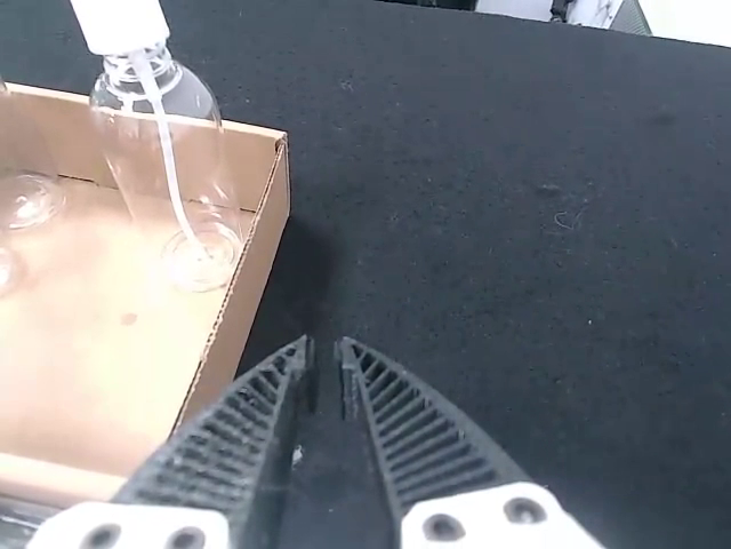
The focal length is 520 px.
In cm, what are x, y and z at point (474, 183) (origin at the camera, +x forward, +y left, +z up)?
(31.8, -7.1, 5.2)

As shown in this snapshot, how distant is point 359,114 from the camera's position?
1.139ft

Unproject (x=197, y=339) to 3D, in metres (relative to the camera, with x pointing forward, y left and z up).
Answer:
(0.240, 0.075, -0.032)

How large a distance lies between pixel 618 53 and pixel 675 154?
11.6 cm

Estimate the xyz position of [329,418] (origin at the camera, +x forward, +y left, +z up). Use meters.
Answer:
(0.230, 0.013, -0.066)

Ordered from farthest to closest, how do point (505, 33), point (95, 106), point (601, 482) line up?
point (505, 33) → point (601, 482) → point (95, 106)

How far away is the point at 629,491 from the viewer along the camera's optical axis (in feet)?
0.720

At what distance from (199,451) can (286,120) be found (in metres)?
0.276

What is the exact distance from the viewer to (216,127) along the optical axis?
18.8 cm

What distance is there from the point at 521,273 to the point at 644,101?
7.63 inches

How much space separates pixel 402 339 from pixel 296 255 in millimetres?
73

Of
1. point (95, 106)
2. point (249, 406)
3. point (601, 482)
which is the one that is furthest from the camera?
point (601, 482)

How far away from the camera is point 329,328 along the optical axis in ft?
0.837

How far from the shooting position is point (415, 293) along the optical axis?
27.0 cm

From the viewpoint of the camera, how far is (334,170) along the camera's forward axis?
31.7 cm

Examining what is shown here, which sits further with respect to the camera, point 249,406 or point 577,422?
point 577,422

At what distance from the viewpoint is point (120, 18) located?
0.143 metres

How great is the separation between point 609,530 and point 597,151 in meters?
0.230

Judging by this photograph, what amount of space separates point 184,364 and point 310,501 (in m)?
0.081

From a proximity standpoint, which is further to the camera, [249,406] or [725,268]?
[725,268]

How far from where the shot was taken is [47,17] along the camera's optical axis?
0.391m

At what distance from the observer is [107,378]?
22.5 cm

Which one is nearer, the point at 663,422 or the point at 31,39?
the point at 663,422
